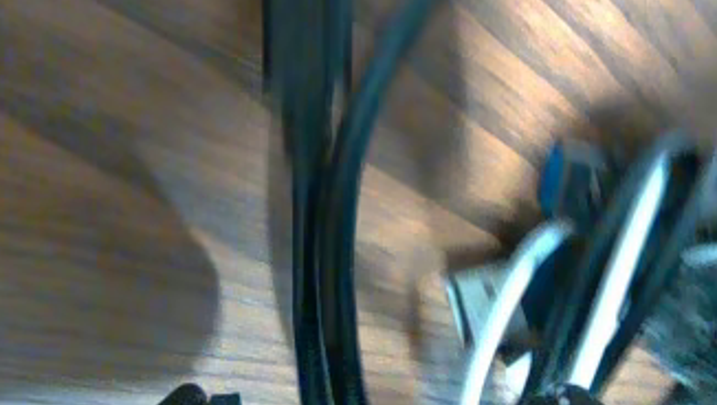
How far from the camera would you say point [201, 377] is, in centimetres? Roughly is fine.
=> 11 cm.
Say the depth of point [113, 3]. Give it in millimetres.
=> 82 mm.
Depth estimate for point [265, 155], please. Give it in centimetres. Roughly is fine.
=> 10 cm.
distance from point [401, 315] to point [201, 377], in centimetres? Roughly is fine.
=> 4 cm.
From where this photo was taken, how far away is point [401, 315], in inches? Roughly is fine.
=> 5 in.
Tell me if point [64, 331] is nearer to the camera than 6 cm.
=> No.
